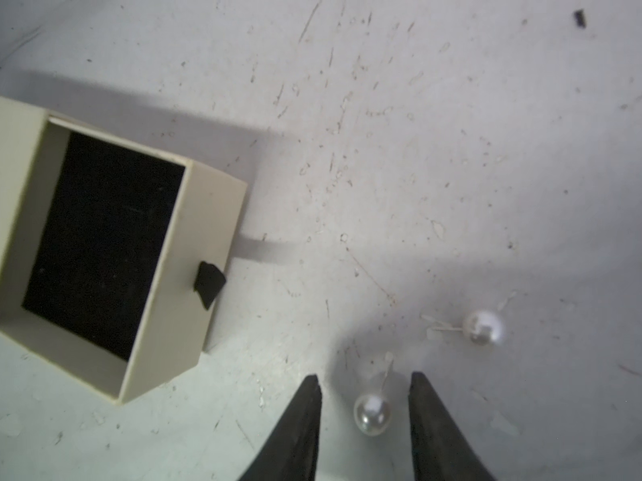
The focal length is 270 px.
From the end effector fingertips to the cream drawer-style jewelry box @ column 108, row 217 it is 4.6 in.
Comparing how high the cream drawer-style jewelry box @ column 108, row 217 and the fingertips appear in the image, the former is higher.
